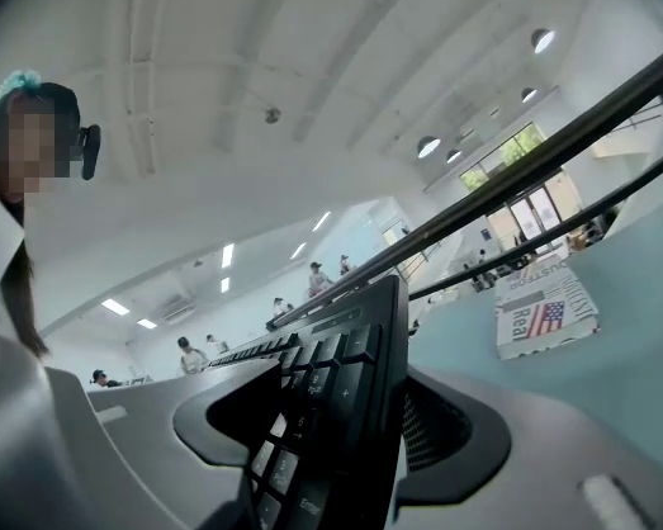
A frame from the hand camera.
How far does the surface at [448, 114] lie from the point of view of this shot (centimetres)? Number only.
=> 340.2
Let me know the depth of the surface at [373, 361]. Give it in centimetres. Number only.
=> 8.7
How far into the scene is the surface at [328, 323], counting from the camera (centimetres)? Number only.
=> 12.7
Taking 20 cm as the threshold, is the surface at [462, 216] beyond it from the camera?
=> yes
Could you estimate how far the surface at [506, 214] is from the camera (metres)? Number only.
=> 4.516
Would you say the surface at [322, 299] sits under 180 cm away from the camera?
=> yes
